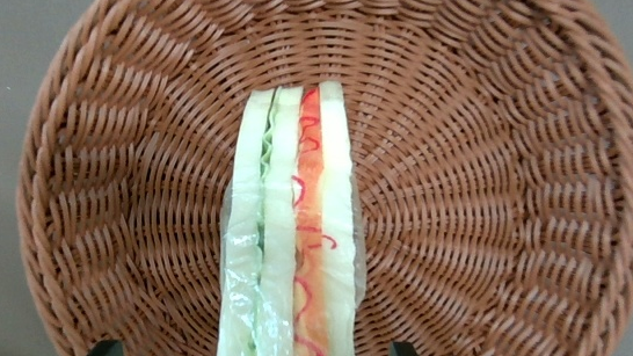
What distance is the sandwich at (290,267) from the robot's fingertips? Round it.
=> 0.03 m
